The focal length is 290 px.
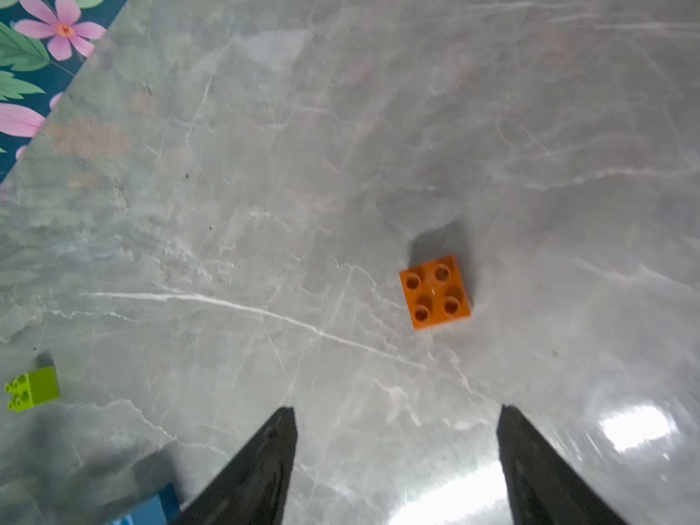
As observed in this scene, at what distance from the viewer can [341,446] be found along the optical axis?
201mm

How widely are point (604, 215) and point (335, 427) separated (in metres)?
0.198

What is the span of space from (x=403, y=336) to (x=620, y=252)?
121mm

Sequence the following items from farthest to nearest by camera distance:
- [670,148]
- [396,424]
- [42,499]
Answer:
[42,499] → [396,424] → [670,148]

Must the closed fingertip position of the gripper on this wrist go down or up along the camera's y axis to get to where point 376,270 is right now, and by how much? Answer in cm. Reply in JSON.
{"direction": "up", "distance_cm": 4.4}

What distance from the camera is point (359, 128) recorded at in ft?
0.627

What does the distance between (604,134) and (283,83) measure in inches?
8.03

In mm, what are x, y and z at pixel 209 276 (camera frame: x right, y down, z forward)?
(-109, 10, 252)

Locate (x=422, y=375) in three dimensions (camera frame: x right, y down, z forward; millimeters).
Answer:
(45, 64, 175)

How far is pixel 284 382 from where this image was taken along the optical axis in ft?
0.724

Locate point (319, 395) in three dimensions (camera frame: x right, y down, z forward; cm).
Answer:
(-1.9, 8.5, 20.8)

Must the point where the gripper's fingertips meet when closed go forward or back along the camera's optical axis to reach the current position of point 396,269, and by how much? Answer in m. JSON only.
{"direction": "forward", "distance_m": 0.086}

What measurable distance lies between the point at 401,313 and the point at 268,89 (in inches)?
7.08

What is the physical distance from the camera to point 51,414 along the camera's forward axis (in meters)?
0.354

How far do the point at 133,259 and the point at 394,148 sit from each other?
0.256 metres

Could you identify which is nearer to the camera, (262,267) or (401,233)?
(401,233)

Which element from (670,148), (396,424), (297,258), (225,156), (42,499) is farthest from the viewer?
(42,499)

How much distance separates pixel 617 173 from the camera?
12.8 centimetres

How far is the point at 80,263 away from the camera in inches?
12.97

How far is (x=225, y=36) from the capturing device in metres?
0.242

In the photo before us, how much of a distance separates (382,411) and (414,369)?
0.111 feet

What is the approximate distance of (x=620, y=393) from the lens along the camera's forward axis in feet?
0.426

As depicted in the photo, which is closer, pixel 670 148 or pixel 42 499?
pixel 670 148

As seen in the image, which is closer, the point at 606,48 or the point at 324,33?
the point at 606,48

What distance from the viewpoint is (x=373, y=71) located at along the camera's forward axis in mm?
186

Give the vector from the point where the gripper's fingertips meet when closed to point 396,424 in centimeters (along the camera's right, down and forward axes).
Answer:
(1.6, 4.6, 8.8)

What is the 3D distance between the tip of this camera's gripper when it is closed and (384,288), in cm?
9.6
